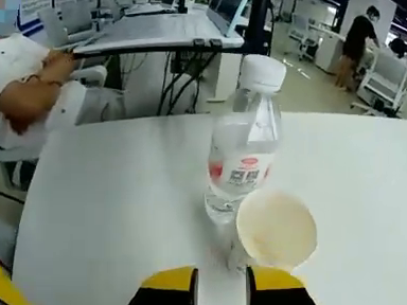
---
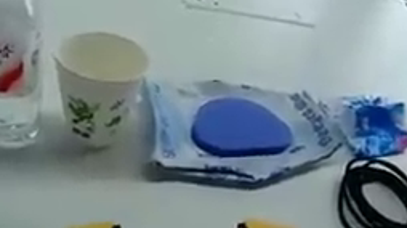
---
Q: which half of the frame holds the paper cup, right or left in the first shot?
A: right
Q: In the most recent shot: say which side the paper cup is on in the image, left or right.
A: left
